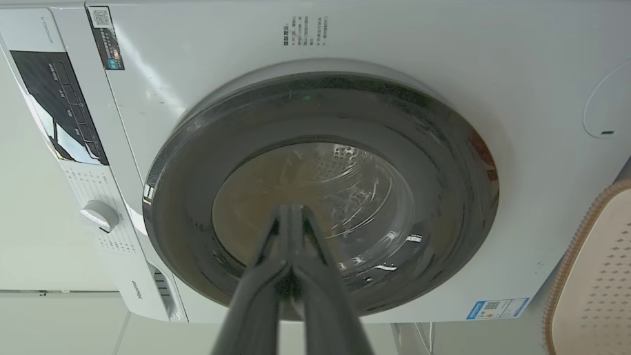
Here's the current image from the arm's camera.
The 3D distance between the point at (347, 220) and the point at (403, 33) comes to 32.2 centimetres.
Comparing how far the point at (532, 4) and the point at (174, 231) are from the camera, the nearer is the point at (532, 4).
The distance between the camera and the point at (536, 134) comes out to 47.4 centimetres.
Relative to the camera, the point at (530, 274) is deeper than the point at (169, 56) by 28.1 centimetres.
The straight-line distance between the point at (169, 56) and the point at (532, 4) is 39.0 centimetres.
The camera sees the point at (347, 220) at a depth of 60.3 centimetres.
